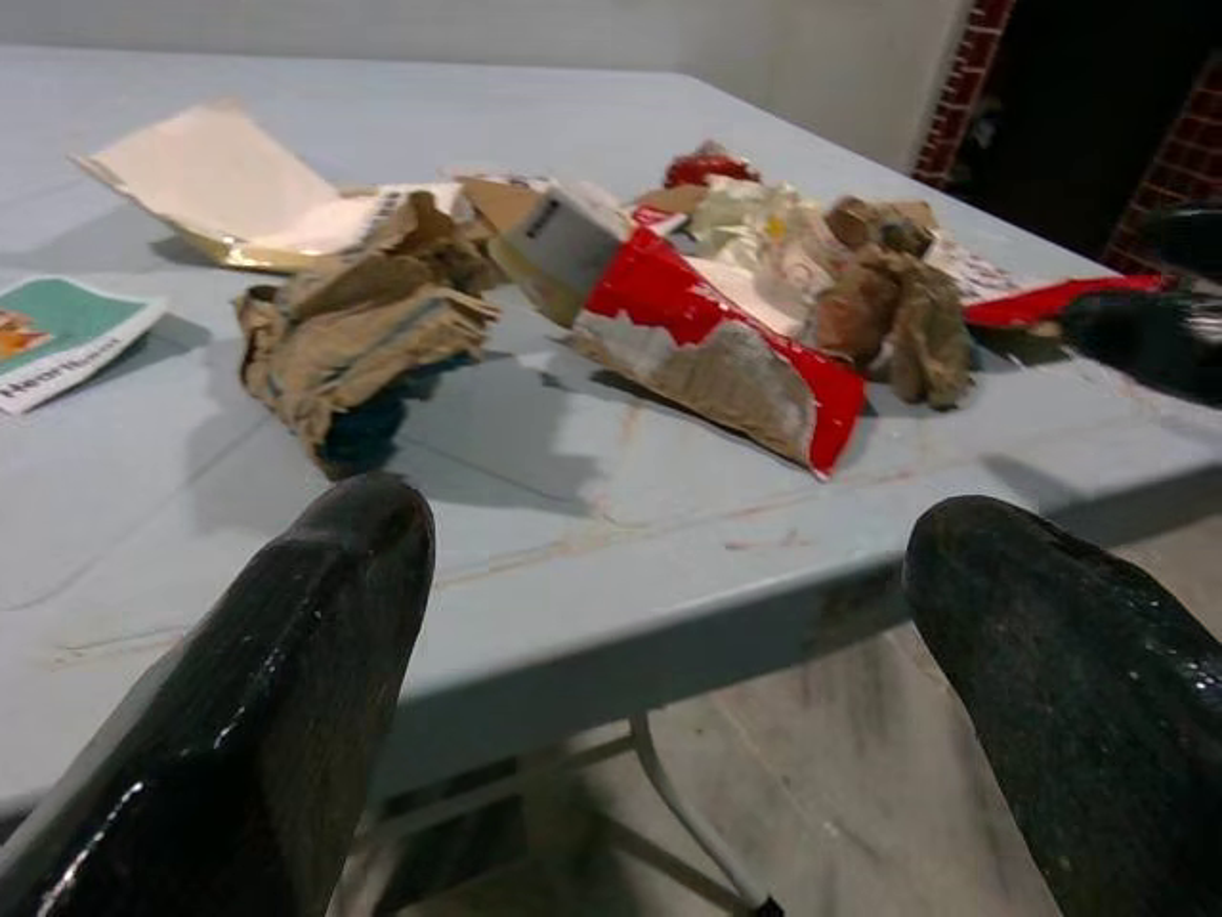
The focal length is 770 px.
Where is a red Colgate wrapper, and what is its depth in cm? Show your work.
Location: (655, 323)
Edges: (601, 282), (853, 429)
Span in the image = √((853 − 601)² + (429 − 282)²) = 292 px
Actual span ≈ 11.1 cm
Distance = focal length × actual span ÷ span in the image = 770 × 11.1 ÷ 292 = 29.3 cm
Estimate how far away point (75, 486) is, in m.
0.221
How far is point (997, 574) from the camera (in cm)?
8.3
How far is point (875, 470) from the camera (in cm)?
28.5
